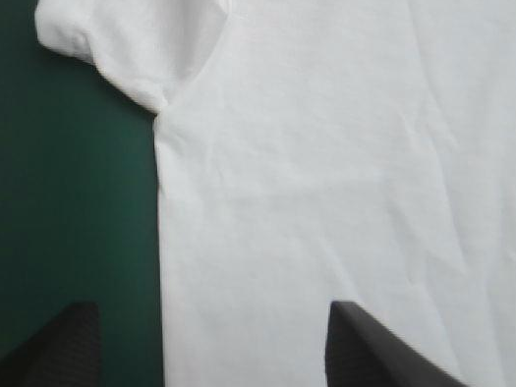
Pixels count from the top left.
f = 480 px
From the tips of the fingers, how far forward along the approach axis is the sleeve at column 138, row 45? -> 0.123 meters ahead.
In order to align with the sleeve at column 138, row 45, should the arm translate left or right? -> Hmm, left.
